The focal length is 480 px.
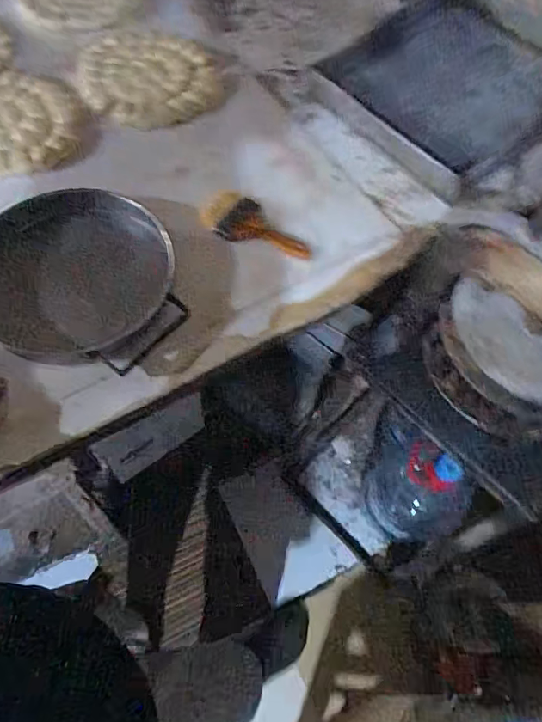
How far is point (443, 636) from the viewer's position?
52.95 inches

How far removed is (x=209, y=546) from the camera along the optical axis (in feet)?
4.911

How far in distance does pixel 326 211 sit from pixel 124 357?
1.500ft

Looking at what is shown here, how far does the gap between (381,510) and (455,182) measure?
0.996m

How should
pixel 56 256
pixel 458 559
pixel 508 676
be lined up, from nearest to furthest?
pixel 56 256, pixel 508 676, pixel 458 559

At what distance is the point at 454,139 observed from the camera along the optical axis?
1.182 metres

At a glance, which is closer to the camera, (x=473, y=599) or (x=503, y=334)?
(x=503, y=334)

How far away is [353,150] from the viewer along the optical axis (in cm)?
94.7

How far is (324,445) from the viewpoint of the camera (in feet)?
5.243

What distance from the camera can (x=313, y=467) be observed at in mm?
1573

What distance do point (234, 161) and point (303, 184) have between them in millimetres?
154

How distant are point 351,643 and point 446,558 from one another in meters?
0.371

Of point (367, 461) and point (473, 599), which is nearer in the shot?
point (473, 599)

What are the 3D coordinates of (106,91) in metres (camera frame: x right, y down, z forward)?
(-0.346, -0.567, 1.012)

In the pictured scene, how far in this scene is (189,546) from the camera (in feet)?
4.830

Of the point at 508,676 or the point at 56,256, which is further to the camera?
the point at 508,676

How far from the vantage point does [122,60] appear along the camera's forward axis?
40.38 inches

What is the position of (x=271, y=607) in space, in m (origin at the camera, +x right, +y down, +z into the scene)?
(0.001, 0.738, 1.442)

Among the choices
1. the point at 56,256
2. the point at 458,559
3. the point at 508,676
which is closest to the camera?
the point at 56,256

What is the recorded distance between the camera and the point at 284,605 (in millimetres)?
1442

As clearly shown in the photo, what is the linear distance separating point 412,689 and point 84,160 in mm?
1523

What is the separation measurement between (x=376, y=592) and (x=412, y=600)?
0.104 m

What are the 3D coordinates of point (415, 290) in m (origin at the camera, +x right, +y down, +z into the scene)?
(0.280, -0.135, 0.930)
